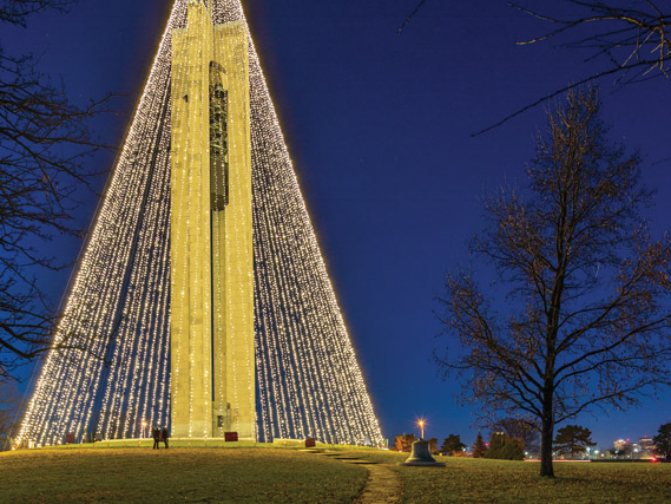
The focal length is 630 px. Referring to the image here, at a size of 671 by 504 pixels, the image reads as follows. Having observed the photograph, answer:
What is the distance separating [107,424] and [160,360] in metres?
5.70

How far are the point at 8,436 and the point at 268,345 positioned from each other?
21.2 meters

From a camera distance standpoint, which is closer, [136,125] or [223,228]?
[136,125]

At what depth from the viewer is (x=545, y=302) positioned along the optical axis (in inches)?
569

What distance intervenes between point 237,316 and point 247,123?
32.7 feet

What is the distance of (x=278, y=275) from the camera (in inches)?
1175

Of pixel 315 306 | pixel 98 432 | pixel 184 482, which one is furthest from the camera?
pixel 98 432

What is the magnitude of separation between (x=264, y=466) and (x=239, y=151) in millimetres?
19082

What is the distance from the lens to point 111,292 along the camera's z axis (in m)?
26.6

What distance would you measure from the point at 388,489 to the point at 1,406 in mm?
35611

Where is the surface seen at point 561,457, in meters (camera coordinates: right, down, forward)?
(21.07, 19.05, 58.77)

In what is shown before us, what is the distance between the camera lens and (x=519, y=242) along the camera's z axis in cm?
1426

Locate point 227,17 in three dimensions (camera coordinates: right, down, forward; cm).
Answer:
(-600, -1300, 3418)

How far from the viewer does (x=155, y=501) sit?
388 inches

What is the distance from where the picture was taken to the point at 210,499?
1002cm

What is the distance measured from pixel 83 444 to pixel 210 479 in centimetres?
1998

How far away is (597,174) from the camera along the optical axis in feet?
46.8

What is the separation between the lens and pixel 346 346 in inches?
1044

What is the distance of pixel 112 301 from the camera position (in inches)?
1037

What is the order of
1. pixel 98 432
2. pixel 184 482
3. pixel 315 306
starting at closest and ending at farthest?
pixel 184 482 < pixel 315 306 < pixel 98 432

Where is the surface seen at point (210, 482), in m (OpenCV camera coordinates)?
(-2.42, 4.44, 12.26)

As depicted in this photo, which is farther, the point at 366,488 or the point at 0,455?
the point at 0,455

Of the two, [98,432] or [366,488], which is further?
[98,432]
